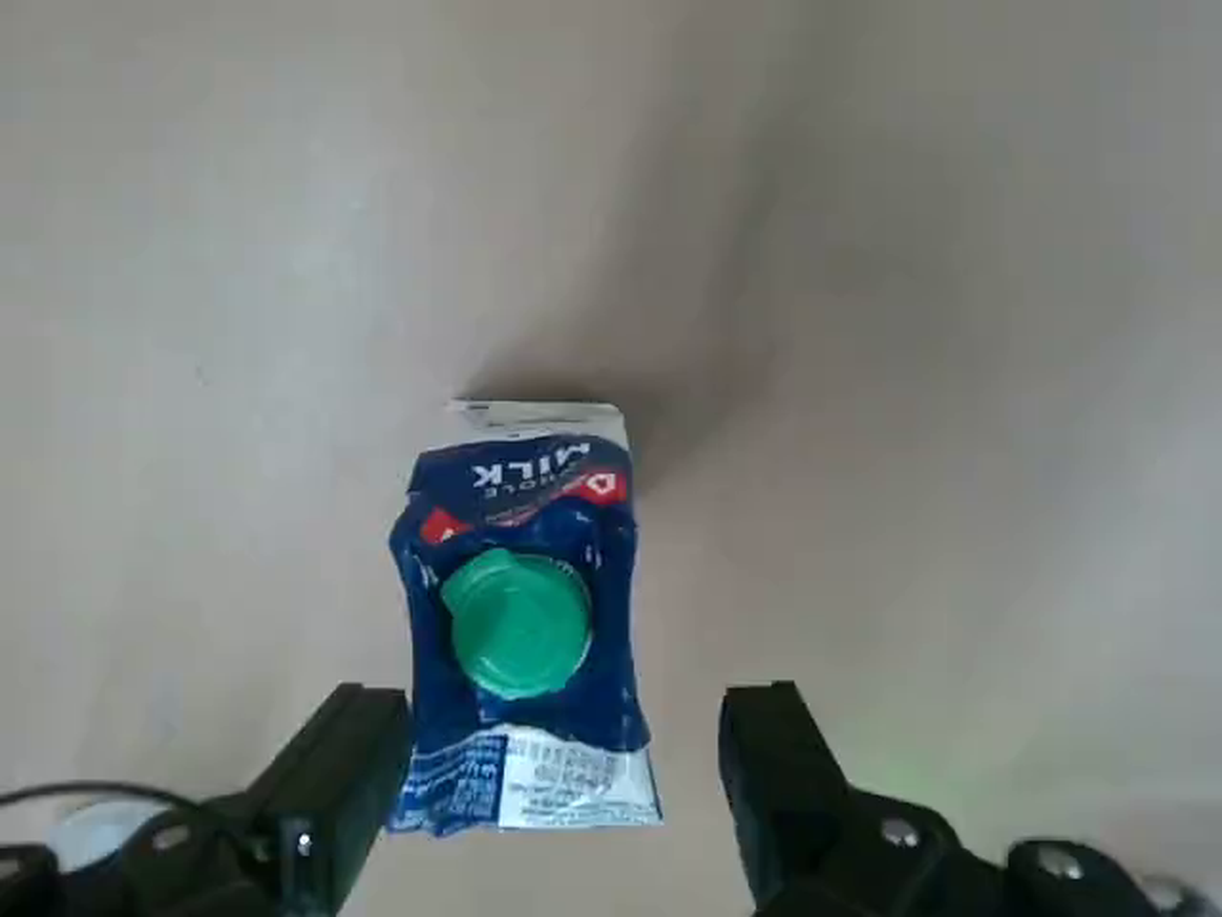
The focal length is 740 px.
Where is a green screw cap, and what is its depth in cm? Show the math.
Pixel: (518, 625)
Edges: (503, 548), (537, 695)
Span in pixels = sqrt((537 - 503)**2 + (695 - 548)**2) = 151 px
True span ~ 3.5 cm
Distance from the camera = focal length * true span / span in pixels = 740 * 3.5 / 151 = 17.2 cm
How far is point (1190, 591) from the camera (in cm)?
40.9
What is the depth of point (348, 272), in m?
0.322
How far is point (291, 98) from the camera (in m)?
0.299
